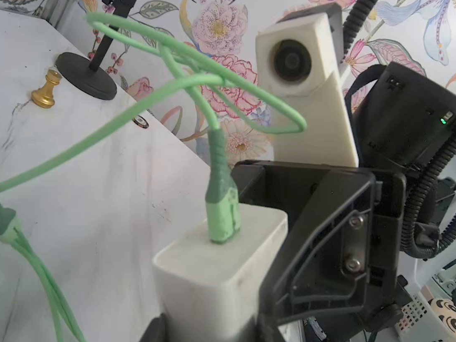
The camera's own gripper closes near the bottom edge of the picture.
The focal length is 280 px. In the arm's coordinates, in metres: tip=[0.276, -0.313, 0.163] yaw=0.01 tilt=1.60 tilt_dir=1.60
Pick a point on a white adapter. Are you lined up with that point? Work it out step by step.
White adapter: at (206, 278)
Where the gripper would land, going straight down: (214, 334)
Error right in the picture: about -0.019 m
Error up in the picture: about -0.007 m (as if seen from straight overhead; perspective puts the point's pixel above the landing spot)
Picture right, in the arm's axes = (cos(yaw), sin(yaw)) = (cos(0.01), sin(0.01)) = (1.000, 0.010)
Picture up, in the arm's axes = (-sin(yaw), cos(yaw)) = (-0.010, 1.000)
Move = error right * picture right + error up * picture up = -0.019 * (1.000, 0.010) + (-0.007) * (-0.010, 1.000) = (-0.019, -0.007) m
Target = tip + move = (0.276, -0.313) + (-0.019, -0.007) = (0.257, -0.320) m
Length of the move = sqrt((-0.019)^2 + (-0.007)^2) = 0.02025 m
Lined up (within 0.02 m)? 0.02025 >= 0.02, so no
